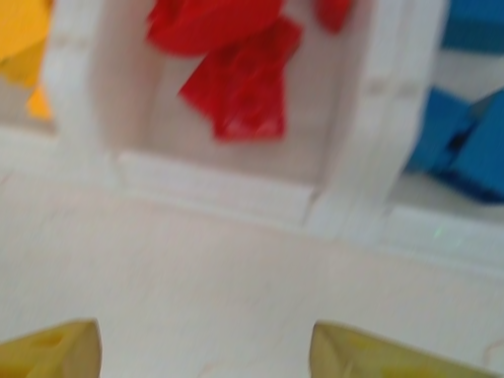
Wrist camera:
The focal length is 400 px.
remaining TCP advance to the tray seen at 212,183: 9.4 centimetres
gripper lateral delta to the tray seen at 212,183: Right 0.3 centimetres
